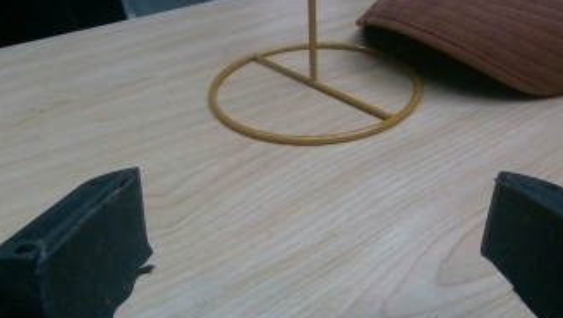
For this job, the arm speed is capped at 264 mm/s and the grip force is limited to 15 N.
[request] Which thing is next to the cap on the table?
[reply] A stand with a round wire base is next to the cap.
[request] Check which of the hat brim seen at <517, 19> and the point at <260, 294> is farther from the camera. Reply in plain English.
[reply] The hat brim seen at <517, 19>, by depth.
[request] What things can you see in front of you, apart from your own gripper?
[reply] A wire stand, a cap and a table
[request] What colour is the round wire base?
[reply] Mustard yellow
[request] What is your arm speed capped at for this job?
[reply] 264 mm/s
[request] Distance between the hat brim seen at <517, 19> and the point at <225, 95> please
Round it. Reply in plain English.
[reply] They're about 8 in apart.
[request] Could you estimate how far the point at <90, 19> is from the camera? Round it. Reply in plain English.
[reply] 60 in.
